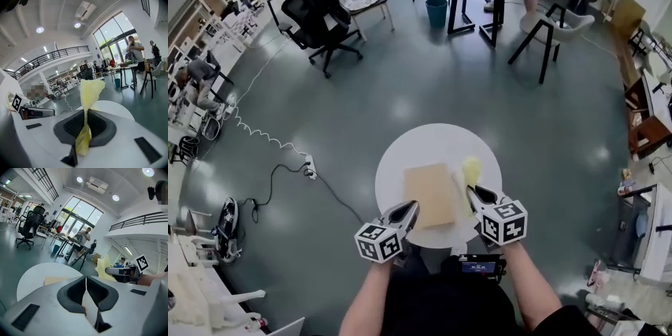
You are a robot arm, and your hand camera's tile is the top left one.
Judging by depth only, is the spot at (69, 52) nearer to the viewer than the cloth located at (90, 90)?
No.
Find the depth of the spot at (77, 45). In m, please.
4.561 m.
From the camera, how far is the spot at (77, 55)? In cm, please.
434.5 cm.
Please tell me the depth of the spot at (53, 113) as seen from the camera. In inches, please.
6.3 in.
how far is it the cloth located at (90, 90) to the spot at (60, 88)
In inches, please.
139.7 in.
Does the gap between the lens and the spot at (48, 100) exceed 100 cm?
Yes.
